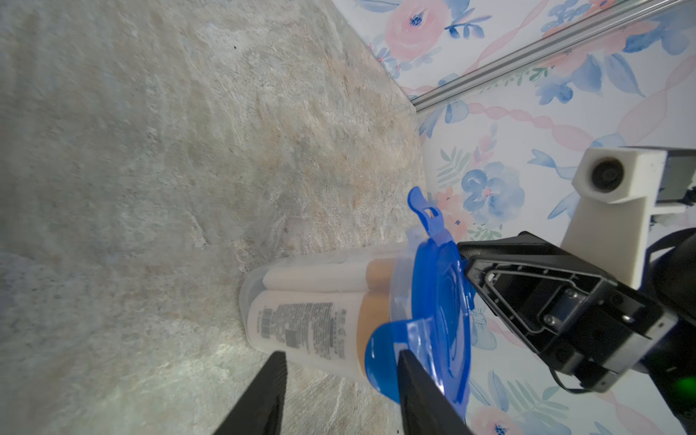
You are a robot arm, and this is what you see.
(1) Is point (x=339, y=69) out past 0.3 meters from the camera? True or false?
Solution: true
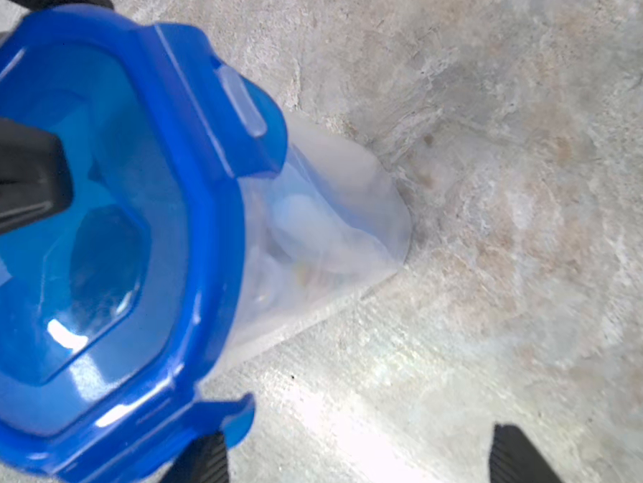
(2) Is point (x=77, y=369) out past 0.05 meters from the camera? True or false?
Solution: true
